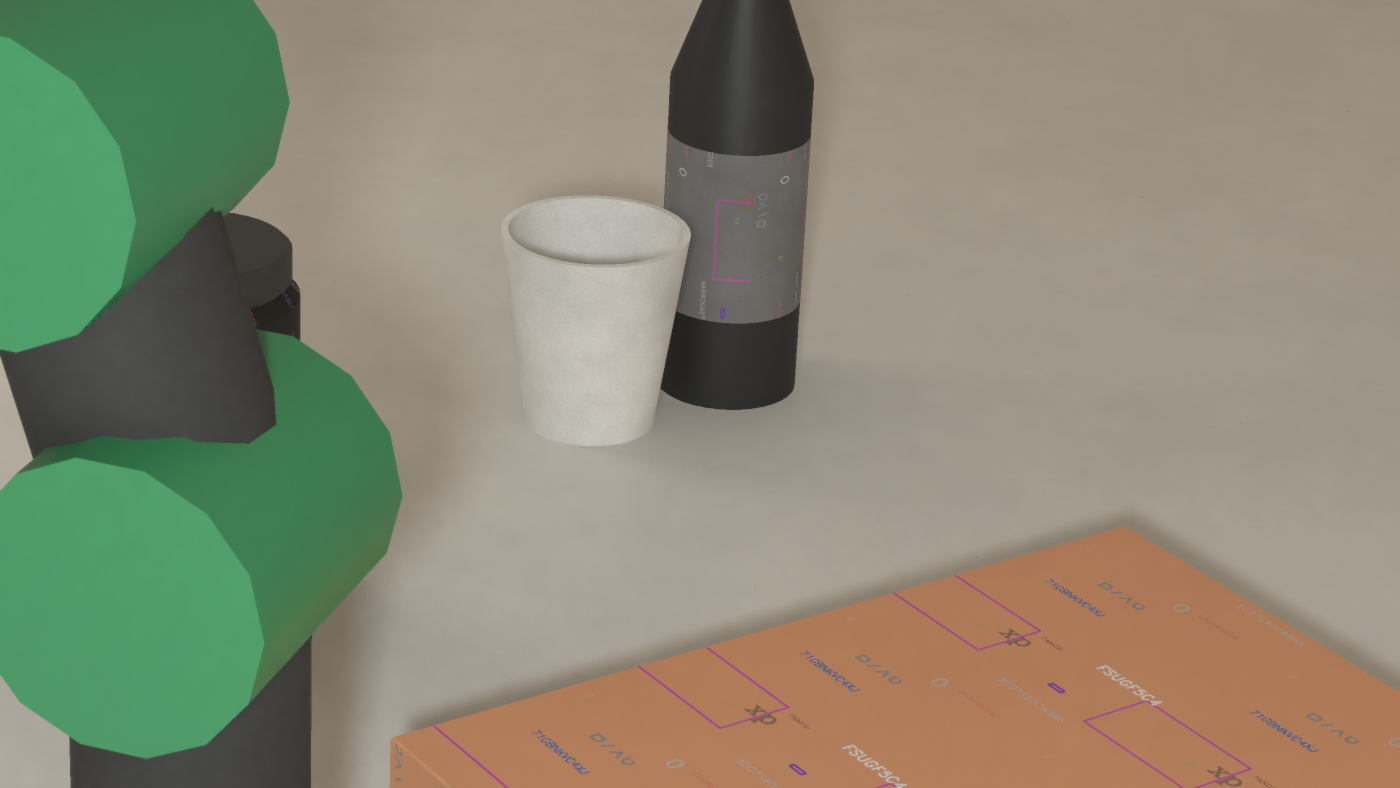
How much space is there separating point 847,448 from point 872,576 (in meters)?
0.115

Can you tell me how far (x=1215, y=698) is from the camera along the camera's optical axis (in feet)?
4.078

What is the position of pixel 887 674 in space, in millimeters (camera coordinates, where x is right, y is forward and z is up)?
(63, 1247, -94)

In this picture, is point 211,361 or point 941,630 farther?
point 941,630

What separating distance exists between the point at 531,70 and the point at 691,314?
0.417 meters

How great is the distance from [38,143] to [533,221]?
0.631 metres

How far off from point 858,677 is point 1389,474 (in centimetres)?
38.5

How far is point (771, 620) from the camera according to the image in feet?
4.594

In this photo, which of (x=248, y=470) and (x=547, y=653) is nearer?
(x=248, y=470)

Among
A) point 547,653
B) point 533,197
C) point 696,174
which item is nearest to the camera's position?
point 547,653

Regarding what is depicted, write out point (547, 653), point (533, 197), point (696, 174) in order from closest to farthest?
point (547, 653), point (696, 174), point (533, 197)

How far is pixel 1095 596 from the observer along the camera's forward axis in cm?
130.6

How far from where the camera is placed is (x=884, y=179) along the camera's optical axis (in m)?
1.823

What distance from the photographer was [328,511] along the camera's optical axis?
994 millimetres

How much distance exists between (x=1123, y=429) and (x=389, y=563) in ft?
1.100

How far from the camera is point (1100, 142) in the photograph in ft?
6.185

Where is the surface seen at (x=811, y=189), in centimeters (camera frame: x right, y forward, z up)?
(5.4, 180.6, 10.0)

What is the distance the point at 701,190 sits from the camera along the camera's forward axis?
1.533m

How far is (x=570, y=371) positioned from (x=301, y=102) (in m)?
0.421

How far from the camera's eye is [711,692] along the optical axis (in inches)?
48.43

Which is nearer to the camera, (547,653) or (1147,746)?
(1147,746)

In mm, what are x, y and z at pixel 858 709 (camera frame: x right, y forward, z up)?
(52, 1224, -104)

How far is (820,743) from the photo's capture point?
1.203 m
